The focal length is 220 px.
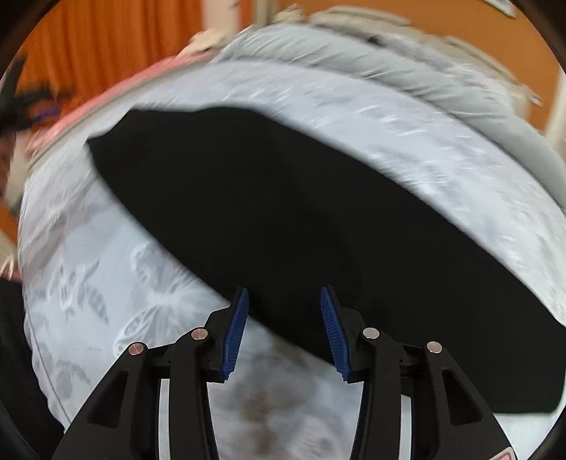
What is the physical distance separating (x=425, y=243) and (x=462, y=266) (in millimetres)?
43

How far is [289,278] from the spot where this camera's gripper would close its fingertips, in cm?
1.5

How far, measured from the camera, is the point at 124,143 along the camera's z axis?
265 millimetres

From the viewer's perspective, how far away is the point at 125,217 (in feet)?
0.605

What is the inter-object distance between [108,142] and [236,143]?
11.45 inches

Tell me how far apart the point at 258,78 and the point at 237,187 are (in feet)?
1.731

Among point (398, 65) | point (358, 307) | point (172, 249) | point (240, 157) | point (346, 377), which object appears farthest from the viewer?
point (398, 65)

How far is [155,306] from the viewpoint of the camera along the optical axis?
134 mm

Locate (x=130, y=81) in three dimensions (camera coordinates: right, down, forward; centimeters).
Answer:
(-130.7, -133.1, 114.7)

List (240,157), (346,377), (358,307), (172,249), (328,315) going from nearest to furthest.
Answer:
(346,377) < (328,315) < (358,307) < (172,249) < (240,157)

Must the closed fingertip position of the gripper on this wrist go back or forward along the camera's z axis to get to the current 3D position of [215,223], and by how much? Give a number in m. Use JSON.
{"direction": "forward", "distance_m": 0.036}

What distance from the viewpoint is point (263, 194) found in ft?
0.592

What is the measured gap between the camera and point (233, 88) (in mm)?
444

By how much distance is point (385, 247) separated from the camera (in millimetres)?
152

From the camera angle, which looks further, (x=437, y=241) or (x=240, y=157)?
(x=240, y=157)

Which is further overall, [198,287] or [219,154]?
[219,154]

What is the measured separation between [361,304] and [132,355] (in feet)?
0.413

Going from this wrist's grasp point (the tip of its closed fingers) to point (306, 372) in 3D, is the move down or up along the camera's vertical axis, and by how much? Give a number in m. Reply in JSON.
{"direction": "down", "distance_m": 0.043}

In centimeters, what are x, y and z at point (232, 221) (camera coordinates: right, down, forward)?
(-3.9, -1.3, 16.5)

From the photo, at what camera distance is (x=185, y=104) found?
38.5 centimetres

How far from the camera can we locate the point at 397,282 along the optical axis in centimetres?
13.6

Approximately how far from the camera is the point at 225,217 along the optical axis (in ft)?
0.550

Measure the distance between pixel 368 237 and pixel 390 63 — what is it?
0.791m

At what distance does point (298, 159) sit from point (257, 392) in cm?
19.8

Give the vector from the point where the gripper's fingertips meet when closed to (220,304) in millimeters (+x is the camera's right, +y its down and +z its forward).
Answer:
(-43, 7, 8)

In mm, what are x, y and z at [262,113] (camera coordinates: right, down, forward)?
(-30, -171, 268)

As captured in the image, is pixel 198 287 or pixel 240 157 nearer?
pixel 198 287
